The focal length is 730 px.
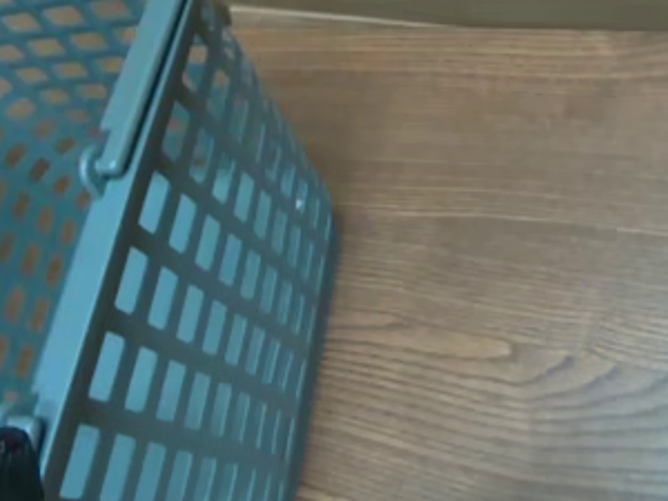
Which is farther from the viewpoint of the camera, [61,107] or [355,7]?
[355,7]

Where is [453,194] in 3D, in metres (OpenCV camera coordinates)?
(0.090, -0.042, 0.534)

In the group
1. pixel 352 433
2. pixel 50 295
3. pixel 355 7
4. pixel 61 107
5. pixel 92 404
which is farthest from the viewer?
pixel 355 7

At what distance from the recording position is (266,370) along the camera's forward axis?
42.5 centimetres

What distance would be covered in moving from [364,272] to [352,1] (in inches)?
10.71

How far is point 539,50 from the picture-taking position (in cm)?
55.1

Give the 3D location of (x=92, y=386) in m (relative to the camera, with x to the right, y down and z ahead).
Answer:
(-0.091, 0.051, 0.289)

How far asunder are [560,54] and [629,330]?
8.91 inches

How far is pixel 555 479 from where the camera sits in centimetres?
43.0

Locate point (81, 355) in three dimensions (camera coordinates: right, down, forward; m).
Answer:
(-0.086, 0.036, 0.261)

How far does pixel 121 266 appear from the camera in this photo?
28.8 cm

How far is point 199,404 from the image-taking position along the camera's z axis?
360mm

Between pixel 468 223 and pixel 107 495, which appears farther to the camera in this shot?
pixel 468 223

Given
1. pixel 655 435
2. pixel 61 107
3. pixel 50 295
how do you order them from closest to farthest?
pixel 655 435, pixel 61 107, pixel 50 295

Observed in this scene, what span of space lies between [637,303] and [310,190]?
224 millimetres

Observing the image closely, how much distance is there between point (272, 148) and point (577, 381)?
237 millimetres

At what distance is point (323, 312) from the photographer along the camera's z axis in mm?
522

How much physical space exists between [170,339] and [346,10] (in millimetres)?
431

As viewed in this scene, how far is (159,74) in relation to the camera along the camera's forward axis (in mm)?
297

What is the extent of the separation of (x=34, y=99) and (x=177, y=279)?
27.2 cm

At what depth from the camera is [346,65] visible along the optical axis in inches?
24.69

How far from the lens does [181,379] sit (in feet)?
1.13

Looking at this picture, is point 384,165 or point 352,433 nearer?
point 352,433
